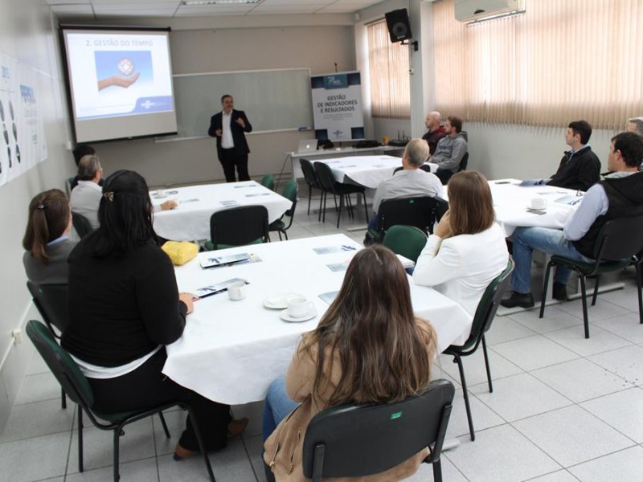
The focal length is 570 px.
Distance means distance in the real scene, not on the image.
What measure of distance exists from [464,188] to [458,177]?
7 centimetres

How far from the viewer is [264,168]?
34.5 feet

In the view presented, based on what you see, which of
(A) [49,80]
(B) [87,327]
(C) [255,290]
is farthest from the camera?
(A) [49,80]

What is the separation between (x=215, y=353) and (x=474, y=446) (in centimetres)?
127

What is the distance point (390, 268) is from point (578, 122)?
3788mm

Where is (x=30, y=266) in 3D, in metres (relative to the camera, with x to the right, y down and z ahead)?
(-1.41, 0.12, 2.82)

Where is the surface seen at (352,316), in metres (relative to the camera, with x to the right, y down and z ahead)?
(0.08, 0.20, 1.54)

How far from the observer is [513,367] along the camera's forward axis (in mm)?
3222

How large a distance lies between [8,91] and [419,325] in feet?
12.3

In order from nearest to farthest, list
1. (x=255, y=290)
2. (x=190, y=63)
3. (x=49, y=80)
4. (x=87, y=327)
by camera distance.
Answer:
1. (x=87, y=327)
2. (x=255, y=290)
3. (x=49, y=80)
4. (x=190, y=63)

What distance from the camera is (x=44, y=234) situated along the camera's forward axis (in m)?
2.80

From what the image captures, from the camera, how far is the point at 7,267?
350cm

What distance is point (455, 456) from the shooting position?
2468mm

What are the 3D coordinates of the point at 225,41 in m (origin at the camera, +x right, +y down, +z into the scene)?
(-1.66, -3.46, 9.94)

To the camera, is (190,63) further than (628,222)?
Yes

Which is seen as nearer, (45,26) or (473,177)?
(473,177)

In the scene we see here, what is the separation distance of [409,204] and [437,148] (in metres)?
3.07

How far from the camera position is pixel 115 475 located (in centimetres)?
223

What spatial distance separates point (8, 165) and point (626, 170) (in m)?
4.04

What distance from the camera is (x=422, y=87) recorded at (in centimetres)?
857

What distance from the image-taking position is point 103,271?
2.01m

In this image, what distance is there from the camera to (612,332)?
3.58 metres

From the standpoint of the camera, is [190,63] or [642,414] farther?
[190,63]
